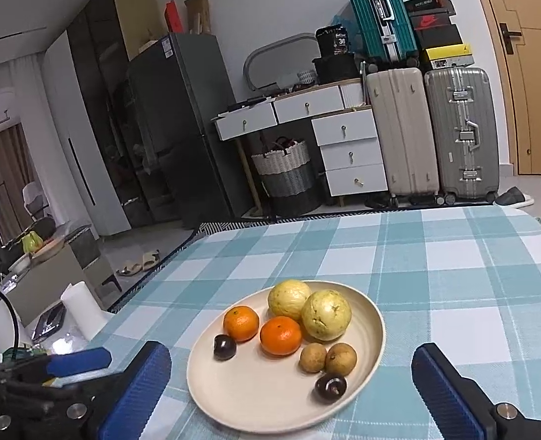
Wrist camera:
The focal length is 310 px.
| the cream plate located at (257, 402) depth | 9.9 inches. |
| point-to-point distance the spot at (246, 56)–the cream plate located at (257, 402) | 97.0 inches. |
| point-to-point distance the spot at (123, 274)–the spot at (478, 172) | 94.4 inches. |
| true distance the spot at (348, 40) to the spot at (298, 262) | 64.3 inches. |
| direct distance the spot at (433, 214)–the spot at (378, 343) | 13.7 inches. |
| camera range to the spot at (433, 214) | 20.0 inches. |
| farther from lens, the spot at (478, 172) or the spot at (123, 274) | The spot at (123, 274). |
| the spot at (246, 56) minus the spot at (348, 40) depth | 25.2 inches. |
